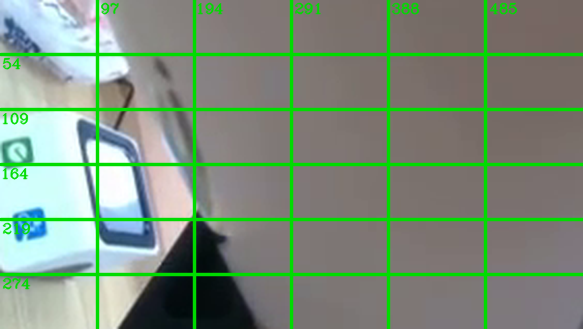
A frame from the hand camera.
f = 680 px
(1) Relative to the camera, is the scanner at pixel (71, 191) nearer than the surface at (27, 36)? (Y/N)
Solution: Y
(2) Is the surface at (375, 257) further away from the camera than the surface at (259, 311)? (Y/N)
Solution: N
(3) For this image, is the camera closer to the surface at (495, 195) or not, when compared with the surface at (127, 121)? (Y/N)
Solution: Y
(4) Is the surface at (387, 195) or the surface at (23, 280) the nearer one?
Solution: the surface at (387, 195)
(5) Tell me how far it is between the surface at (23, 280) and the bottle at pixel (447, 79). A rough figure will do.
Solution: 475 millimetres
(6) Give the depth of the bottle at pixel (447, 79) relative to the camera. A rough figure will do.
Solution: 41 millimetres
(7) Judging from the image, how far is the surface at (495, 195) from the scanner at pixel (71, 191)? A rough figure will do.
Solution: 427 millimetres
